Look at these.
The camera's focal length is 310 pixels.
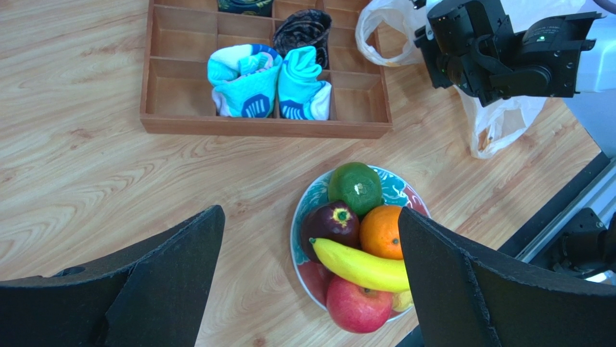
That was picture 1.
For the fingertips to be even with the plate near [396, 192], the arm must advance 204 mm.
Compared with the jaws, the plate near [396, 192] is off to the right.
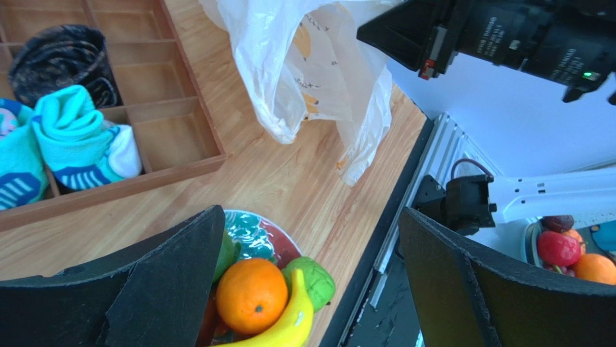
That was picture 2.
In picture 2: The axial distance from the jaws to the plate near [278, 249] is 113 mm.
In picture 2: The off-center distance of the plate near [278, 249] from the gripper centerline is 45 mm to the left.
